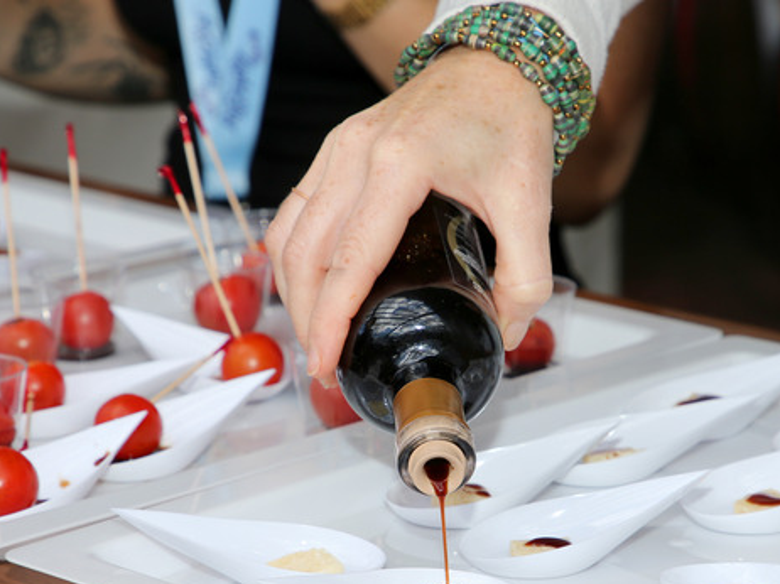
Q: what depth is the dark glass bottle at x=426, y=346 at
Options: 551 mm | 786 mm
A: 786 mm
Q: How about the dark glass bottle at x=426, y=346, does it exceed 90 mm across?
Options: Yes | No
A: No
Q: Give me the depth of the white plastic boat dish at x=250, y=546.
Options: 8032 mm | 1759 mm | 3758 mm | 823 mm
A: 823 mm
